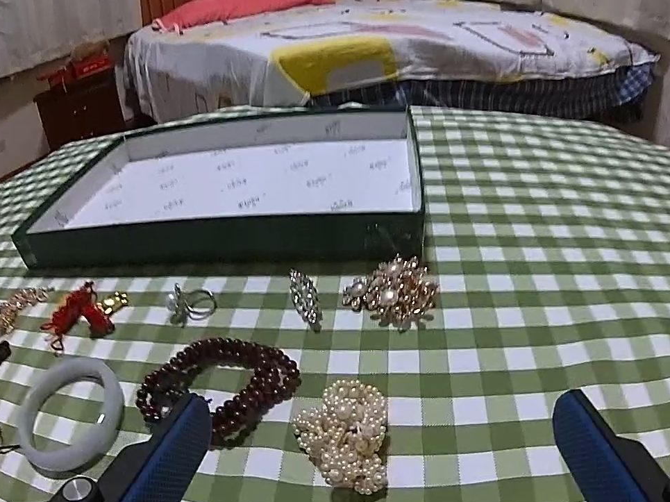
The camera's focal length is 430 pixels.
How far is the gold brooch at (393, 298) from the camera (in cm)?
24.1
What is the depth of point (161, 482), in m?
0.076
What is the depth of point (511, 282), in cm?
24.4
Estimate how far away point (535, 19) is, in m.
1.209
